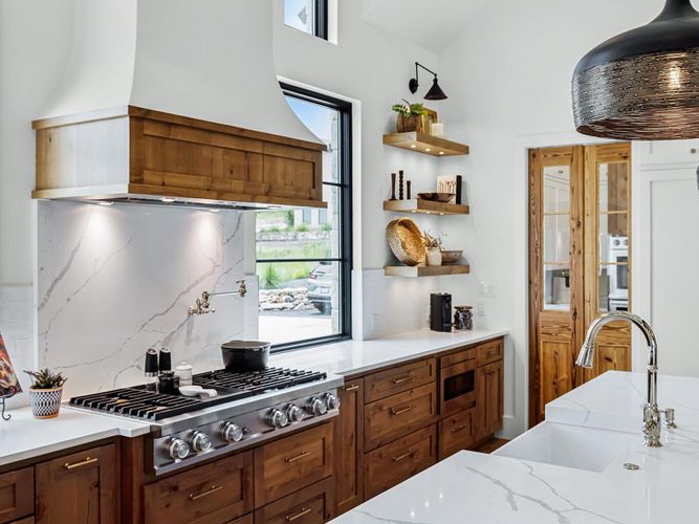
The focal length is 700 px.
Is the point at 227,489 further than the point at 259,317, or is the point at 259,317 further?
the point at 259,317

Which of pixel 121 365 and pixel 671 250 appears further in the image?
pixel 671 250

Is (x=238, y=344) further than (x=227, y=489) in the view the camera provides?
Yes

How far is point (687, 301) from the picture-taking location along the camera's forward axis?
13.8 ft

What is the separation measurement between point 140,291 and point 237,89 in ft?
3.28

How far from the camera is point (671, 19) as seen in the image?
1231 millimetres

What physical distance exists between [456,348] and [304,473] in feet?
5.46

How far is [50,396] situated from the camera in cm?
262

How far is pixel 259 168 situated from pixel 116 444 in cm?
130

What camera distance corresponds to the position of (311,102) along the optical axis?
14.1ft

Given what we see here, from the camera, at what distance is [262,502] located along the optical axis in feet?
9.66

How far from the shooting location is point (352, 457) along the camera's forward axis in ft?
12.0

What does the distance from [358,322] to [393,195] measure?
36.6 inches

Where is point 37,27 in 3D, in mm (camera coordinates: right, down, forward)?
(-1240, -932, 2851)

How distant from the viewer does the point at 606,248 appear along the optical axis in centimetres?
489

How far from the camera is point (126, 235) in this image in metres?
3.14

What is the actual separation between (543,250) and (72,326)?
3.41 meters

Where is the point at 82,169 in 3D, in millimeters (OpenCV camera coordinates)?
(-1009, -351, 2704)

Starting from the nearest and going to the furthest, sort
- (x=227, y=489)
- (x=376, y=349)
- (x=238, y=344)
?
(x=227, y=489) < (x=238, y=344) < (x=376, y=349)

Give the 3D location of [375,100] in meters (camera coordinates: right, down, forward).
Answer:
(0.18, -1.09, 4.72)

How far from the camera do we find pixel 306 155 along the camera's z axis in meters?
3.40

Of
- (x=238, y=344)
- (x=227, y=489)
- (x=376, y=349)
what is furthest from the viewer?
(x=376, y=349)

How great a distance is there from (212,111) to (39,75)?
0.69m
